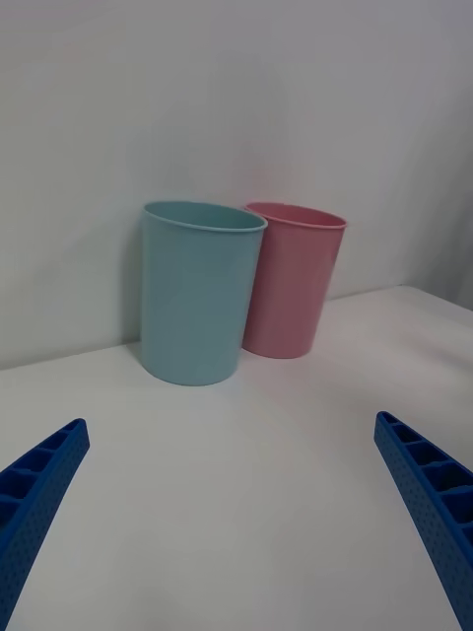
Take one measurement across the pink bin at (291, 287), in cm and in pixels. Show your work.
Physical size ≈ 26.1 cm
Opposite edges: (293, 358), (296, 207)
Size in pixels = √((296 - 293)² + (358 - 207)²) = 151 px
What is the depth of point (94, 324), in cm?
57.2
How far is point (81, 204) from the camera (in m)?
0.493
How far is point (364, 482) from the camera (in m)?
0.415
